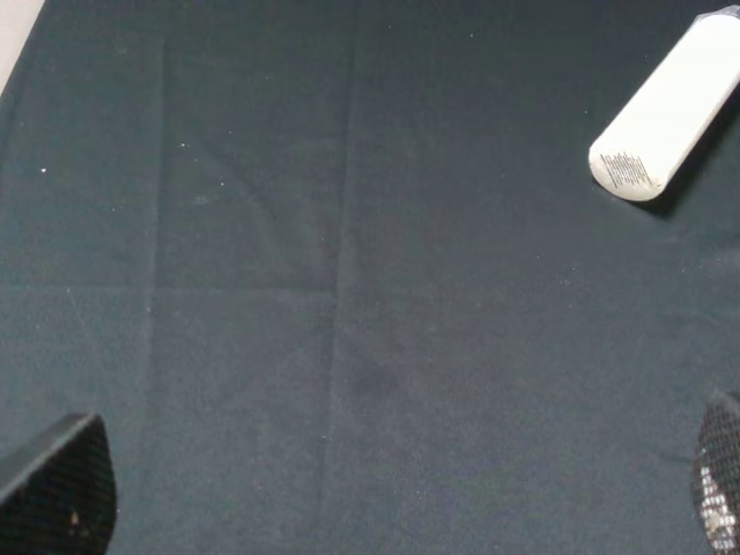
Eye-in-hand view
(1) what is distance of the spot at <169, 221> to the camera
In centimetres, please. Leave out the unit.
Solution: 42.7
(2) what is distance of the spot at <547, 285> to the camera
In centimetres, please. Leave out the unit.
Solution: 41.5
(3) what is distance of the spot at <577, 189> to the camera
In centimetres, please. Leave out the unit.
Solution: 45.5
